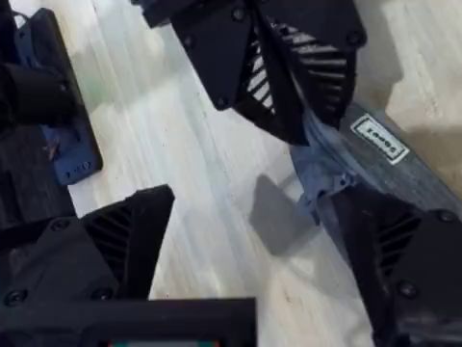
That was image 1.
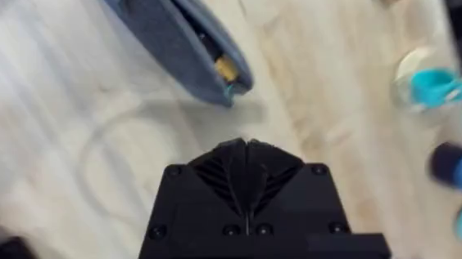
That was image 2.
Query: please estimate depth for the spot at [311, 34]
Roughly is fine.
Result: 0.43 meters.
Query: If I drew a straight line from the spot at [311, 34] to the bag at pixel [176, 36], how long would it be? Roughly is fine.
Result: 0.21 meters.
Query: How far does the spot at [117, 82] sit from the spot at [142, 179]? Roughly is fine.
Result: 0.13 meters.
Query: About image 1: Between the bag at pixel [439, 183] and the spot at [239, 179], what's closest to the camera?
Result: The bag at pixel [439, 183].
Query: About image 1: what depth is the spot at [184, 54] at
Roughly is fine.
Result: 0.34 meters.
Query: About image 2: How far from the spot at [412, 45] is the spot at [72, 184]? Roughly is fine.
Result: 0.54 meters.
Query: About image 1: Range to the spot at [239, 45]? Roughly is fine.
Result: 0.18 meters.
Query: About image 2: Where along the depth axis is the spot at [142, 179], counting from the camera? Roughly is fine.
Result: 0.41 meters.
